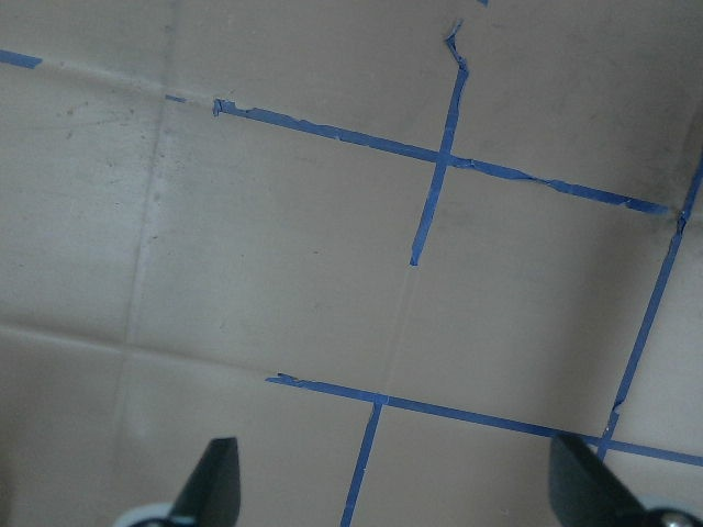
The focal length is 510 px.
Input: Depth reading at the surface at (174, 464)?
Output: 50.7 cm
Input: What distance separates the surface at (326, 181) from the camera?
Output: 45.8 cm
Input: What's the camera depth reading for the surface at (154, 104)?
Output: 44.1 cm
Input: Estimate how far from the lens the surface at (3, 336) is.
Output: 47.7 cm
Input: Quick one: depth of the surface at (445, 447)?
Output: 51.3 cm
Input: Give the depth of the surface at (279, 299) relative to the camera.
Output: 47.8 cm
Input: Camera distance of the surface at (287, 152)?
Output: 45.3 cm
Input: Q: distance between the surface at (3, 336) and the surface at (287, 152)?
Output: 32.0 cm
